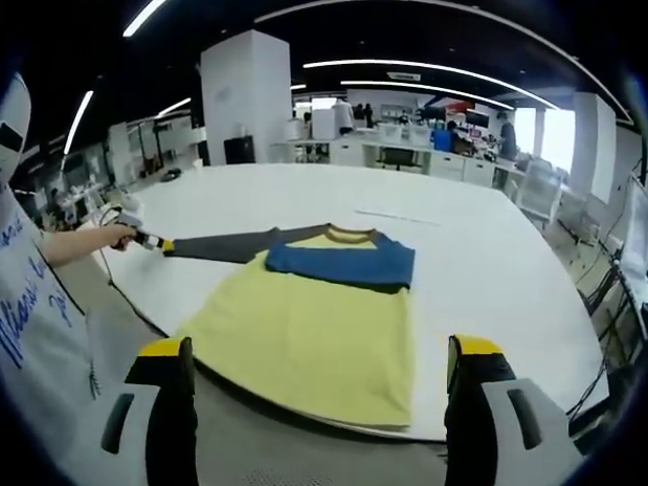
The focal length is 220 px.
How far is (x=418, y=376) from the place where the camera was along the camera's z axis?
0.24m

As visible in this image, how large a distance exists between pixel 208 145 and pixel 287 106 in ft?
4.61

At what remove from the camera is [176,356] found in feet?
0.23

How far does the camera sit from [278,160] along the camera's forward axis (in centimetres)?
316.3

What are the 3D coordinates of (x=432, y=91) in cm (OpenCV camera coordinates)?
(328.6, -453.2, 490.7)

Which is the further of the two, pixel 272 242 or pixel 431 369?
pixel 272 242

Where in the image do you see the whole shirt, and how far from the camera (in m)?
(309, 331), 0.318 m

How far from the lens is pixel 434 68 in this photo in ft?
12.38

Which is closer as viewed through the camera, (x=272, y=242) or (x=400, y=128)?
(x=272, y=242)

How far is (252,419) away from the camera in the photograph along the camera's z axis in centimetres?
20.2

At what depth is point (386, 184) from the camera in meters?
0.92

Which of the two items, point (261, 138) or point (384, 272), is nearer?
point (384, 272)

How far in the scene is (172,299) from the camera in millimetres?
369

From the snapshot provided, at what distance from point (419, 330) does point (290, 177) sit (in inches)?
36.31

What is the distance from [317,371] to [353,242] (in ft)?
1.07

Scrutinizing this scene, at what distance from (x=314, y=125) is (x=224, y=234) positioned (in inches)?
90.49

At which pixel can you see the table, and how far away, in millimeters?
(492, 273), 399 millimeters

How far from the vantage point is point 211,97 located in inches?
98.09

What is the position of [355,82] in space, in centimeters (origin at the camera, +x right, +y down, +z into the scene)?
(97.3, -487.7, 539.3)
